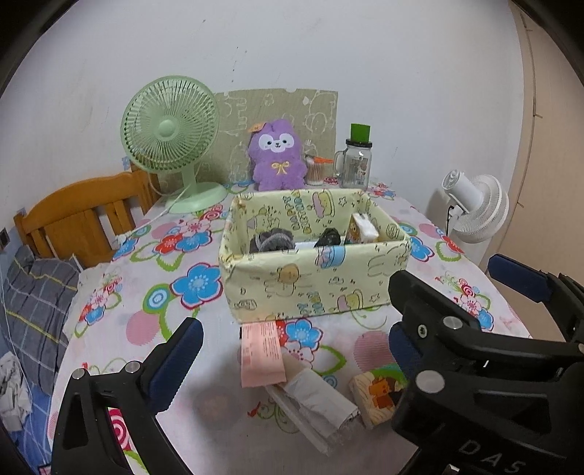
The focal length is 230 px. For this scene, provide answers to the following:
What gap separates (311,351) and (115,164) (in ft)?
2.53

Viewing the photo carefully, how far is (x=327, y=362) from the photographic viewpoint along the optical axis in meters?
0.21

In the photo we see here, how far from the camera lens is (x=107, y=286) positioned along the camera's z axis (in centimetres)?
28.2

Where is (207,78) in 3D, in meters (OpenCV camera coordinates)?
(-0.241, -0.490, 0.444)

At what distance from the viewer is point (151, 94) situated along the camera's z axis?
0.29 meters

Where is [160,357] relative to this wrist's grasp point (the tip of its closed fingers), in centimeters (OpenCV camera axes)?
(-5.4, 0.6, -5.8)

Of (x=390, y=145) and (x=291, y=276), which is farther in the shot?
(x=390, y=145)

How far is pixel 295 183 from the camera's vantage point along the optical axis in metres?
0.55

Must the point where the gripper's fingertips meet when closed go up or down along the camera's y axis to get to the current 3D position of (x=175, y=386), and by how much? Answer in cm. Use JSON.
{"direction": "down", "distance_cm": 2.1}

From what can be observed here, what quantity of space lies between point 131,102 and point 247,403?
53.1 cm

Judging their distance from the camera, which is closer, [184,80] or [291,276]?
[291,276]

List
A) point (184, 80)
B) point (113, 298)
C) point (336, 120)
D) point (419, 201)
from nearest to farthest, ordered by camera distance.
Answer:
1. point (113, 298)
2. point (184, 80)
3. point (336, 120)
4. point (419, 201)

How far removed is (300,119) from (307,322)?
1.865 feet

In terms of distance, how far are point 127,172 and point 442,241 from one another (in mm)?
865

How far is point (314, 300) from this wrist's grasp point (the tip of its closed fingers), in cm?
10.6

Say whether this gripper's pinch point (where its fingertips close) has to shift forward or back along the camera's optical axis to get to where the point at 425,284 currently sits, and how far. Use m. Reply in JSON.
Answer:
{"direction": "back", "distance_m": 0.047}

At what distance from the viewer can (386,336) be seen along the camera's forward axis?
9.23 inches

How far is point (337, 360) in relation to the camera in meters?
0.21

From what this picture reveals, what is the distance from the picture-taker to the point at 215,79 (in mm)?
451

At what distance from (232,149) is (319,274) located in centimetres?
54.3

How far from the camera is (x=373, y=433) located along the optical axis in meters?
0.15

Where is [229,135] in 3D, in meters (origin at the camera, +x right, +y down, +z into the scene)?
(-0.188, -0.347, 0.563)

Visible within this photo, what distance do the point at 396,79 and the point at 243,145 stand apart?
1.800 ft

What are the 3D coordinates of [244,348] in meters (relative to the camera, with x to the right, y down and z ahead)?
(-0.050, 0.093, 0.207)

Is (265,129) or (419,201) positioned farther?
(419,201)

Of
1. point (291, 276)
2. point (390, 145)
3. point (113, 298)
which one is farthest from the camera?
point (390, 145)

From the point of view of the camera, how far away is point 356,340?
0.23 metres
